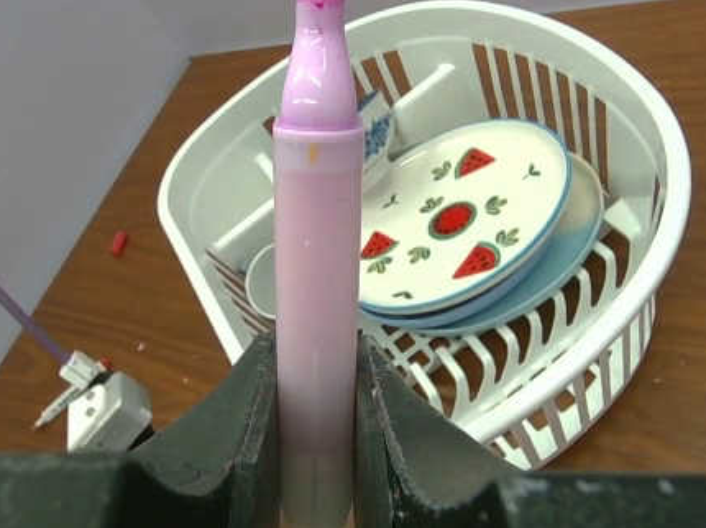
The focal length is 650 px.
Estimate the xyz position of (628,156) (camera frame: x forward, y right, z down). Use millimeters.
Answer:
(460, 192, -75)

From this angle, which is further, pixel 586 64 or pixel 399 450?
pixel 586 64

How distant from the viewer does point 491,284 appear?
436 mm

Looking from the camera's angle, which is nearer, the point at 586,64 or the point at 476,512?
the point at 476,512

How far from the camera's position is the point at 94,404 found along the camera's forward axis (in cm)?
37.1

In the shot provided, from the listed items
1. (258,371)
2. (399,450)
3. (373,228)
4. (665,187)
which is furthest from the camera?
(373,228)

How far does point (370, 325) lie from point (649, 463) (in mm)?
246

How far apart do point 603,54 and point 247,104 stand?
30.8cm

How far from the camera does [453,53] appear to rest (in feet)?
1.88

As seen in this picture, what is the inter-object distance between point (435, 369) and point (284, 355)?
432 mm

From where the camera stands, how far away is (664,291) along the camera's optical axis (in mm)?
499

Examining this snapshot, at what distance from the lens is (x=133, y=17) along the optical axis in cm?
95.5

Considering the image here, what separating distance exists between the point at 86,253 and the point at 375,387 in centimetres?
82.0

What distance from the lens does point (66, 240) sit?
0.87m

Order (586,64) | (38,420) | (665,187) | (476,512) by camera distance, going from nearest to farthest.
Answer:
1. (476,512)
2. (665,187)
3. (586,64)
4. (38,420)

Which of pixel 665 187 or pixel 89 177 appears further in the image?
pixel 89 177

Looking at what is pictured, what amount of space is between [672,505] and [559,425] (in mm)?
392

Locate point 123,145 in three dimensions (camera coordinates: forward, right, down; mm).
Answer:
(944, -341, -177)

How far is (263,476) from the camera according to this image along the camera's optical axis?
85 millimetres

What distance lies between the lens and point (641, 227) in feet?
1.57

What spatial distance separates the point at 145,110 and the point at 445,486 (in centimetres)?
99.6

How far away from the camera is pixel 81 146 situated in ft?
2.95

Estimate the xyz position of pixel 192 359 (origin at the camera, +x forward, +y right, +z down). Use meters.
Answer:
(0.659, -0.166, 0.099)
